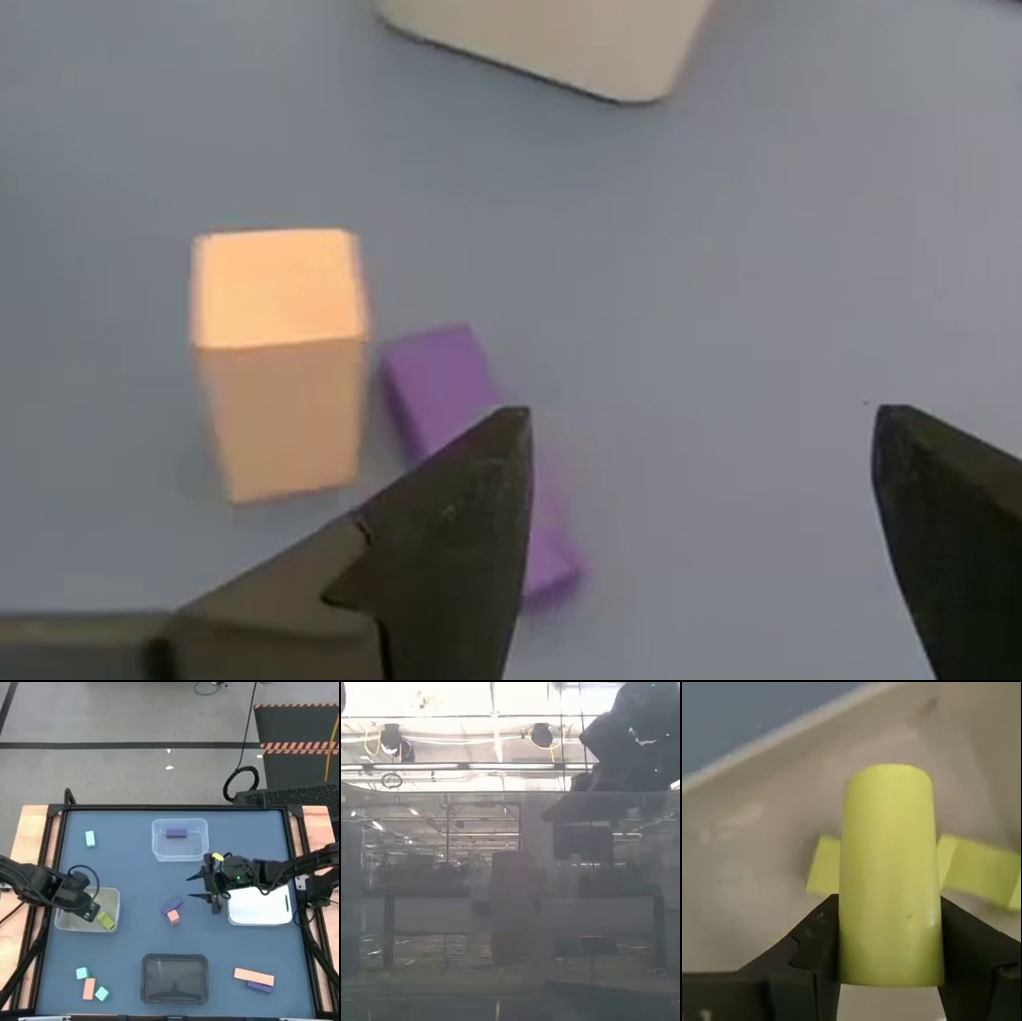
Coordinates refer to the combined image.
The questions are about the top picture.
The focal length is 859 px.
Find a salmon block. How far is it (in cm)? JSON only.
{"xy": [279, 362], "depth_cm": 16.4}
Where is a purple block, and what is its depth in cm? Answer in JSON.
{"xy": [450, 408], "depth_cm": 21.1}
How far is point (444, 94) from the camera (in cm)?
31.6
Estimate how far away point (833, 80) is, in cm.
39.2
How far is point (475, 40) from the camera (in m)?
0.322
